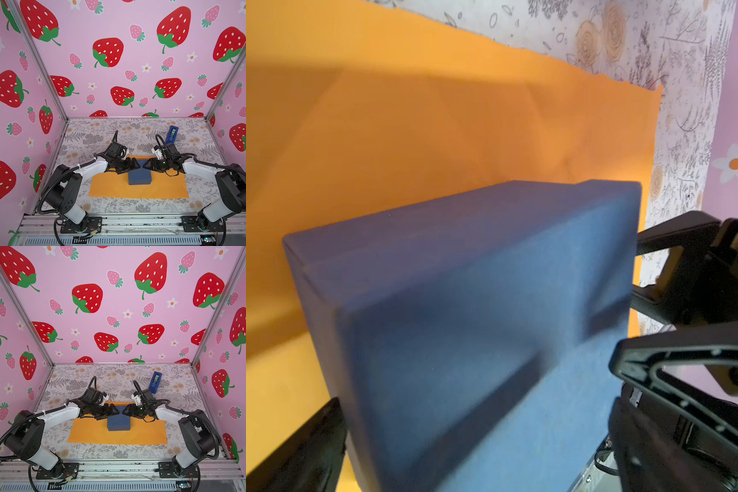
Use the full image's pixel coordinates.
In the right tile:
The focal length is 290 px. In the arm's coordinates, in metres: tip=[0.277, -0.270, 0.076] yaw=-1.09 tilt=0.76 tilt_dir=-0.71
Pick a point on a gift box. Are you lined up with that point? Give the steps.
Gift box: at (482, 311)
Going straight down, the gripper lands at: (477, 414)
Error right in the picture ≈ -0.004 m
Error up in the picture ≈ 0.037 m
Picture right, in the arm's axes = (cos(yaw), sin(yaw)) = (cos(-1.09), sin(-1.09)) = (0.462, -0.887)
Picture up, in the arm's axes = (-sin(yaw), cos(yaw)) = (0.887, 0.462)
Move = error right × picture right + error up × picture up = -0.004 × (0.462, -0.887) + 0.037 × (0.887, 0.462) = (0.031, 0.021) m
New position = tip + move = (0.277, -0.270) + (0.031, 0.021) = (0.308, -0.249) m
Length of the move = √(0.031² + 0.021²) = 0.037 m
Lined up (within 0.02 m)? 0.037 ≥ 0.02, so no
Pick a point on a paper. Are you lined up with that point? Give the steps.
Paper: at (260, 157)
Going straight down, the gripper lands at: (477, 414)
Error right in the picture ≈ -0.042 m
Error up in the picture ≈ 0.078 m
Picture right, in the arm's axes = (cos(yaw), sin(yaw)) = (cos(-1.09), sin(-1.09)) = (0.462, -0.887)
Picture up, in the arm's axes = (-sin(yaw), cos(yaw)) = (0.887, 0.462)
Move = error right × picture right + error up × picture up = -0.042 × (0.462, -0.887) + 0.078 × (0.887, 0.462) = (0.050, 0.073) m
New position = tip + move = (0.277, -0.270) + (0.050, 0.073) = (0.327, -0.197) m
Length of the move = √(0.050² + 0.073²) = 0.088 m
Lined up (within 0.02 m)? 0.088 ≥ 0.02, so no
